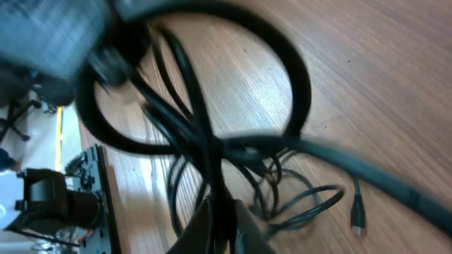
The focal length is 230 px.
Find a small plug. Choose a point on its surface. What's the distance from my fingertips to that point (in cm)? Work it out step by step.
Where the fingertips would meet: pixel (223, 210), depth ≈ 9.5 cm
Small plug: pixel (358, 212), depth ≈ 31.0 cm
Forward = object depth − fingertip depth = 31.0 − 9.5 = 21.5 cm
Right of the fingertips ≈ 18.4 cm
Down from the fingertips ≈ 8.2 cm
Straight-line distance = √(forward² + right² + down²) = √(21.5² + 18.4² + 8.2²) = 29.5 cm
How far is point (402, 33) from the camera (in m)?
0.386
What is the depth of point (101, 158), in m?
0.504
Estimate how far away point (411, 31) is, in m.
0.383
